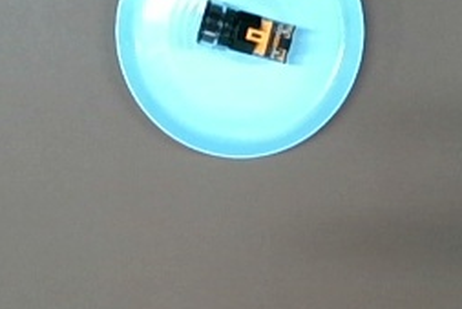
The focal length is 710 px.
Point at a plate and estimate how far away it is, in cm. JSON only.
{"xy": [187, 106], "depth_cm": 55.2}
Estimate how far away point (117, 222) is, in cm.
57.6
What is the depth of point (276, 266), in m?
0.580
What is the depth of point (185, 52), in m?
0.544
